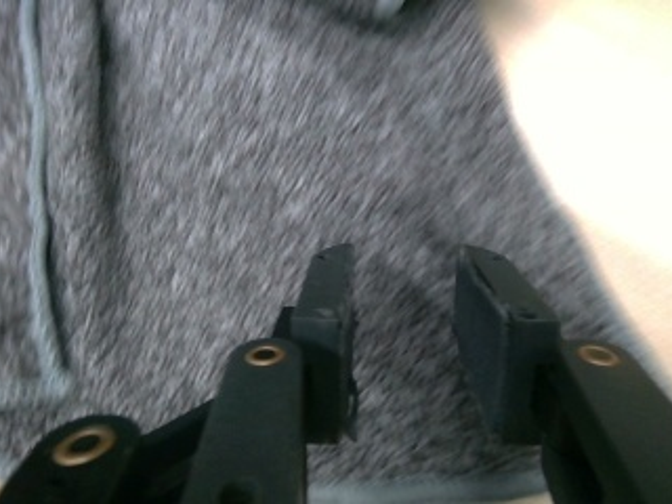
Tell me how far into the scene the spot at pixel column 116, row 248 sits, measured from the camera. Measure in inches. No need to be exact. 4 inches
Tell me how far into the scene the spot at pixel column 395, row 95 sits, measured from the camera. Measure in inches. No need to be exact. 4 inches
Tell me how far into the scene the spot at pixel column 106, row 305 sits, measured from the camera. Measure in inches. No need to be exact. 4 inches
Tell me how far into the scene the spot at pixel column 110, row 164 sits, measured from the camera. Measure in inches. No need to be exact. 4 inches
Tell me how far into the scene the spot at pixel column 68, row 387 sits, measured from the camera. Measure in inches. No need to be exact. 4 inches
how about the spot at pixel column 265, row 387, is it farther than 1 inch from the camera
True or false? true
